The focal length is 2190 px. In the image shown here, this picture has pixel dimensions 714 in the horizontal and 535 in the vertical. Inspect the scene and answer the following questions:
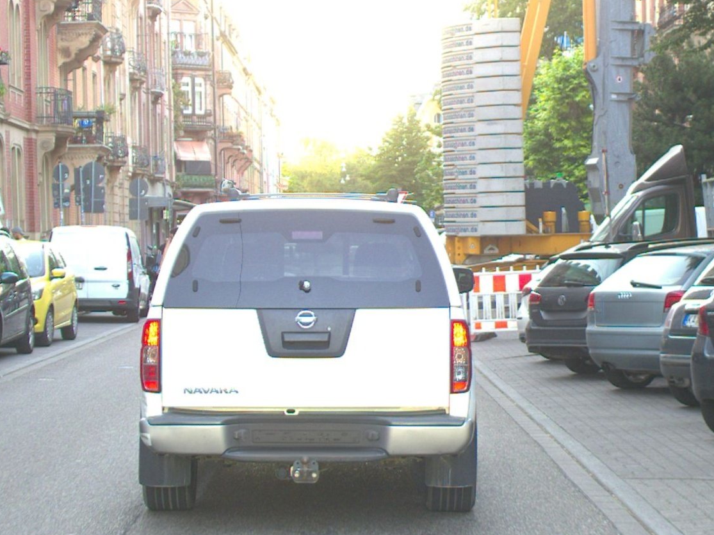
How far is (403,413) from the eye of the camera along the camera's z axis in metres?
11.2

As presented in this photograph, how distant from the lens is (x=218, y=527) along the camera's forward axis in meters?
11.6

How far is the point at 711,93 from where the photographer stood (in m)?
56.4

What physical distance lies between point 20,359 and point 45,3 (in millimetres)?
31565

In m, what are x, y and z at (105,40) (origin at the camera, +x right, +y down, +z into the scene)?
(-7.12, -6.38, 62.26)

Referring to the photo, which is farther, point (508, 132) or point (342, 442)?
point (508, 132)

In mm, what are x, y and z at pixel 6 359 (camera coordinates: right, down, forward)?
(-3952, 1032, 24753)

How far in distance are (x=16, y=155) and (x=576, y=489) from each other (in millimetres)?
40652

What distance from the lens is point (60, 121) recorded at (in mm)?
57356

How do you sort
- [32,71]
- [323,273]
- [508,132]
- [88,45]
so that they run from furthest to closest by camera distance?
1. [88,45]
2. [32,71]
3. [508,132]
4. [323,273]

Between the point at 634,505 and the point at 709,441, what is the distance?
3399 millimetres

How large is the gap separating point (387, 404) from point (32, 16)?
147 ft

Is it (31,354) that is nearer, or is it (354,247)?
(354,247)

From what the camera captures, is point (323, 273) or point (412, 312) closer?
point (412, 312)

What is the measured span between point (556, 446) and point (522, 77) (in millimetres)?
25388

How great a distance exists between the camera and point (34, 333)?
95.8ft

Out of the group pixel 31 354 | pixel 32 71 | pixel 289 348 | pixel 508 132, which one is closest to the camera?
pixel 289 348

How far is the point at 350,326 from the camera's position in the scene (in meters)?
11.1

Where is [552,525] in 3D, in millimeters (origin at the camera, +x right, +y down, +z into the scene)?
(1050, 1377, 11764)

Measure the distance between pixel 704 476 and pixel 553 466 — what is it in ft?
4.20

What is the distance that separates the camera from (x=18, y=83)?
47306 mm

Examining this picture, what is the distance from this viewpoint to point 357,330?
1109cm

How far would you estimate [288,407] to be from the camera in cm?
1113
